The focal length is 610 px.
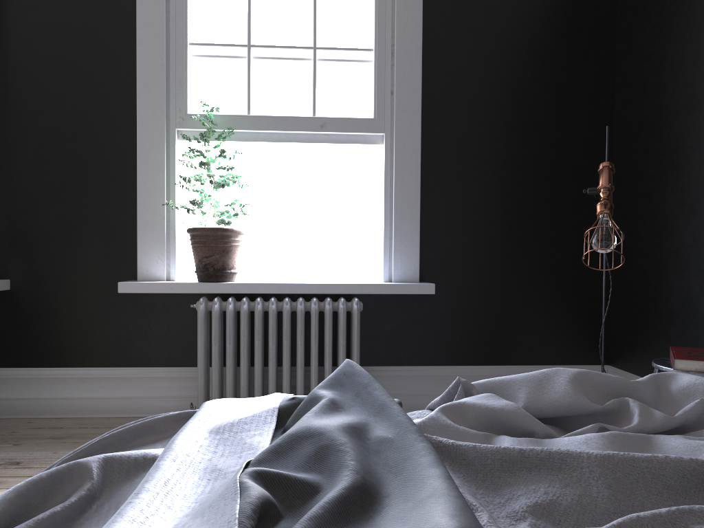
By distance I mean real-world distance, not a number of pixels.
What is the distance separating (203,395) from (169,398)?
0.46 metres

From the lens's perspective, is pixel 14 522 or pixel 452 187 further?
pixel 452 187

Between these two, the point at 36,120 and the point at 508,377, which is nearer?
the point at 508,377

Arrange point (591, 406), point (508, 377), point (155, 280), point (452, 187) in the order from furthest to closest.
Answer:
point (452, 187)
point (155, 280)
point (508, 377)
point (591, 406)

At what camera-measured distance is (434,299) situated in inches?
166

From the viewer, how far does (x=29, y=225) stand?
4010 millimetres

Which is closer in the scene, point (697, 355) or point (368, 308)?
point (697, 355)

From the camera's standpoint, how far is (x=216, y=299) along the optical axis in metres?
3.76

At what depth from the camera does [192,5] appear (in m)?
3.95

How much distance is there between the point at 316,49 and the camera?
13.2 ft

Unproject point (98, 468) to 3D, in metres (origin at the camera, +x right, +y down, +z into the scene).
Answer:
(-0.47, 0.35, 1.12)

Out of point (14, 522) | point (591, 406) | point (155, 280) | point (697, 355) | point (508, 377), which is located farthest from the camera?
point (155, 280)

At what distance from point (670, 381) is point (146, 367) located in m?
3.38

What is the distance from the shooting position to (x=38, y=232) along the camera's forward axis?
13.2ft

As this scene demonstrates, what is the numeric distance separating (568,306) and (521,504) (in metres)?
3.51

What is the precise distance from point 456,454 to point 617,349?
343cm

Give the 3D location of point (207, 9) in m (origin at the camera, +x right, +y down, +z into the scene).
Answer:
(-0.94, -1.74, 3.96)

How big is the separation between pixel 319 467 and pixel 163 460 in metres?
0.31

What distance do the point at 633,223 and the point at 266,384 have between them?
2667 mm

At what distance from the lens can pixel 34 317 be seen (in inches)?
159

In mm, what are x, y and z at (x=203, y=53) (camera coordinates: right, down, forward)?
(-969, -1452, 3969)

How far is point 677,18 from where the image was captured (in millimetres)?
3546

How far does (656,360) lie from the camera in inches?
97.9
